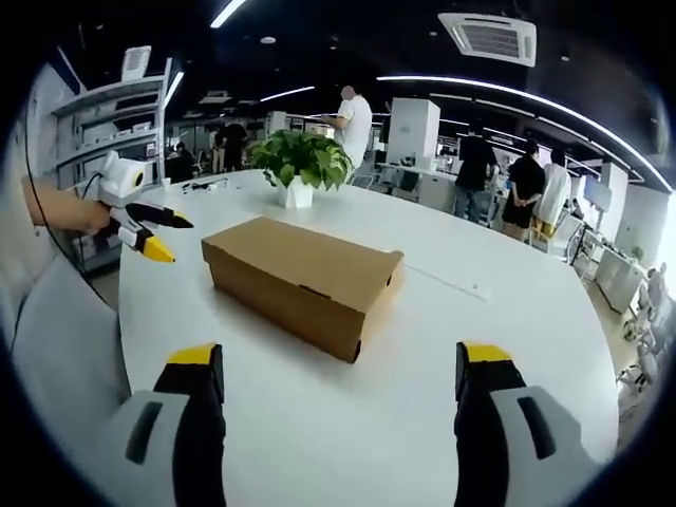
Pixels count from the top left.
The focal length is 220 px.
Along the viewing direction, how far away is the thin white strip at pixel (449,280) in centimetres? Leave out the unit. 44.8
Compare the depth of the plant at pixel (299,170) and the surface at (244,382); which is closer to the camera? surface at (244,382)
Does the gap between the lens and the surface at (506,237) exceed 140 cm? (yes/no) no
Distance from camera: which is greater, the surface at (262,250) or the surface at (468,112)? surface at (468,112)
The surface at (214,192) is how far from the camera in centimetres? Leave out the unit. 101.2
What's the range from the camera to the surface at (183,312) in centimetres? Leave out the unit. 29.7
